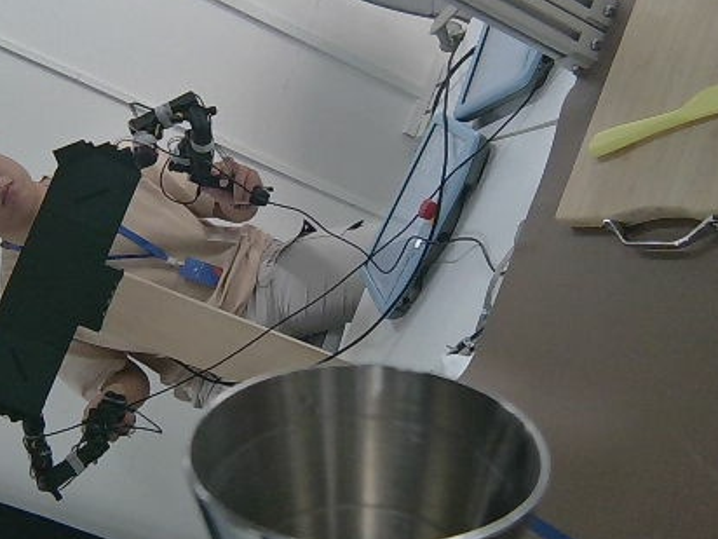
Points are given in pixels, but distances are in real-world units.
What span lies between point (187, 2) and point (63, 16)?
1.274 feet

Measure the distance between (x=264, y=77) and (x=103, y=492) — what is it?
1.41 meters

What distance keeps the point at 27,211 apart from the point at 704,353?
4.862 feet

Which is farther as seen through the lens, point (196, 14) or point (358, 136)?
point (358, 136)

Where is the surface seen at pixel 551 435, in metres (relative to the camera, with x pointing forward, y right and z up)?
(0.570, 0.131, -0.114)

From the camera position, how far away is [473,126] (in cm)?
123.9

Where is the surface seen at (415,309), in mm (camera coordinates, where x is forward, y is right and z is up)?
(1171, 80, -57)

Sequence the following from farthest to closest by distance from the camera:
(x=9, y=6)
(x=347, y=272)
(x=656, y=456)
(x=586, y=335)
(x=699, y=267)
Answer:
1. (x=9, y=6)
2. (x=347, y=272)
3. (x=586, y=335)
4. (x=699, y=267)
5. (x=656, y=456)

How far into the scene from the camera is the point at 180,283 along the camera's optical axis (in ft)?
5.63

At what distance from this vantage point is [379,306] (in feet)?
4.04

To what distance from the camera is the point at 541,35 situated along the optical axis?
704 mm

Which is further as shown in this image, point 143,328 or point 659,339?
point 143,328

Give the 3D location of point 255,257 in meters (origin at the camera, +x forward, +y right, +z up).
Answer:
(1.740, -0.224, 0.026)

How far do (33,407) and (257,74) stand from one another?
1681 millimetres

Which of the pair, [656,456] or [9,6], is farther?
[9,6]

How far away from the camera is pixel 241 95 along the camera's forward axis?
8.587 feet

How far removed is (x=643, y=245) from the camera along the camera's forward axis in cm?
54.9

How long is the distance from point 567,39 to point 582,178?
5.87 inches

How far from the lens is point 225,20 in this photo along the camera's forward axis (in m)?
2.59

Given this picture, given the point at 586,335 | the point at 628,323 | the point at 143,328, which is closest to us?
the point at 628,323

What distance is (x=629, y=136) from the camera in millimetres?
584

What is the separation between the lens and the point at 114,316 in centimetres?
121.5
